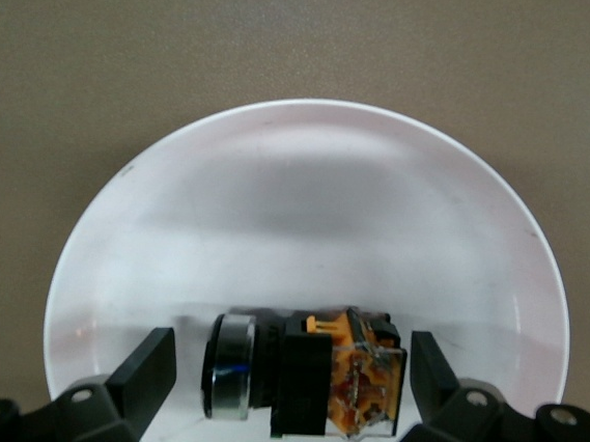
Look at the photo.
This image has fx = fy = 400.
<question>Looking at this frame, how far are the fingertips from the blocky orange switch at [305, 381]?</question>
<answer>roughly 32 millimeters</answer>
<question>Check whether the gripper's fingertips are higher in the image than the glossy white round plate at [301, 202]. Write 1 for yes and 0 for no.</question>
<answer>0</answer>
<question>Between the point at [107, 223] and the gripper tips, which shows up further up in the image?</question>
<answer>the point at [107, 223]</answer>
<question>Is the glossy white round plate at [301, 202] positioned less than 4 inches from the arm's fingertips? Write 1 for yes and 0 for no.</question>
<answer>1</answer>
